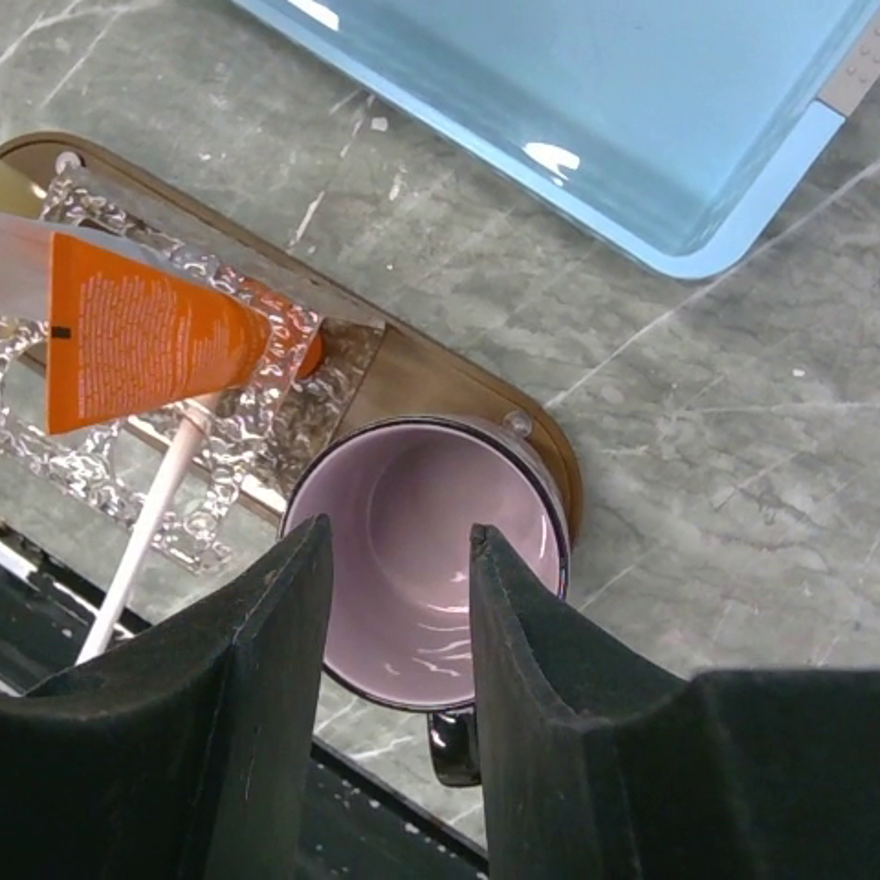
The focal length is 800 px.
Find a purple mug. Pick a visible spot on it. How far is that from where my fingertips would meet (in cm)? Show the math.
Where the fingertips would meet: at (396, 536), depth ≈ 14.9 cm
Purple mug: at (420, 477), depth ≈ 31.0 cm
Ahead = object depth − fingertip depth = 31.0 − 14.9 = 16.1 cm
Right of the fingertips ≈ 0.3 cm
Down from the fingertips ≈ -0.3 cm
Total distance = √(ahead² + right² + down²) = √(16.1² + 0.3² + (-0.3)²) = 16.1 cm
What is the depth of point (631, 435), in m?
0.333
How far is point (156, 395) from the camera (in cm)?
21.4
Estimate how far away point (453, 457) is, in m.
0.310
